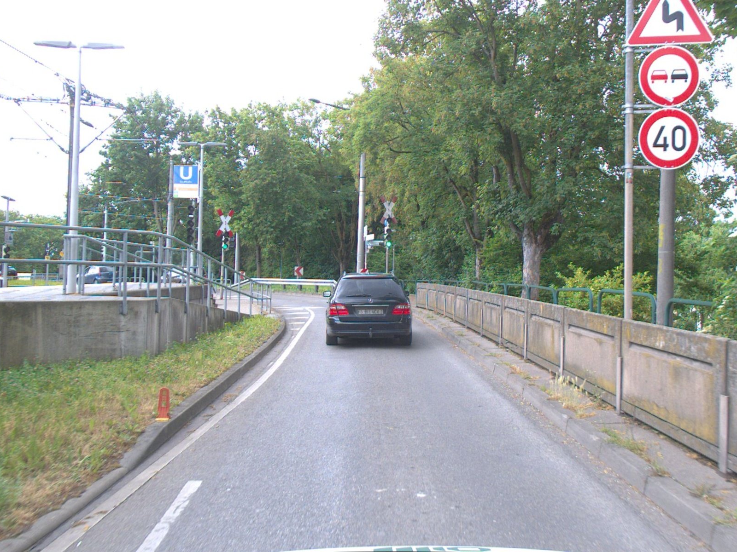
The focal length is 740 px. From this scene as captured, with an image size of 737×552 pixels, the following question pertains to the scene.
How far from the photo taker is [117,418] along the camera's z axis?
6800mm

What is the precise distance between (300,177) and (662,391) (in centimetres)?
4296

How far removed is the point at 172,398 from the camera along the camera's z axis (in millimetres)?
6994

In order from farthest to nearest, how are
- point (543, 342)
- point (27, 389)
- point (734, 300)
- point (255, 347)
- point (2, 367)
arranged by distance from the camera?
point (255, 347)
point (543, 342)
point (734, 300)
point (2, 367)
point (27, 389)

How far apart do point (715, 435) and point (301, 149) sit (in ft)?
157

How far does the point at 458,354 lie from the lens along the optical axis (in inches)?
531

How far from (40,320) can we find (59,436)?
394 cm

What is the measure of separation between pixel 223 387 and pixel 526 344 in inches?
194

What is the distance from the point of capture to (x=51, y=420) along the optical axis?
6.59 meters

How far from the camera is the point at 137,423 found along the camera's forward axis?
6.64 meters

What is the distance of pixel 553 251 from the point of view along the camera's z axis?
28.0 metres

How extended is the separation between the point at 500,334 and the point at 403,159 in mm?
21719

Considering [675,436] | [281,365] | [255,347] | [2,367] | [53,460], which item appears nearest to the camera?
[53,460]

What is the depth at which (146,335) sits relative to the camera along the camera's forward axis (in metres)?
10.4

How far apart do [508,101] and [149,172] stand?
55.3 metres

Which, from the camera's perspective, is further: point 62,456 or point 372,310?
point 372,310

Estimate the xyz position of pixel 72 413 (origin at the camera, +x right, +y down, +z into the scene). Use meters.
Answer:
(-2.68, 1.19, 6.84)

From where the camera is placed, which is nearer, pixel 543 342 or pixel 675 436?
pixel 675 436

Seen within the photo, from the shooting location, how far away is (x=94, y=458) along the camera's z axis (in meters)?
5.56

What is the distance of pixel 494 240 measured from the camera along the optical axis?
90.6ft

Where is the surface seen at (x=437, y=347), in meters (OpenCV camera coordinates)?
(1.39, 1.36, 14.86)

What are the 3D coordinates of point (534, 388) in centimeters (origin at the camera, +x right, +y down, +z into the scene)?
(198, 129, 884)

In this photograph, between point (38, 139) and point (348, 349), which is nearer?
point (348, 349)
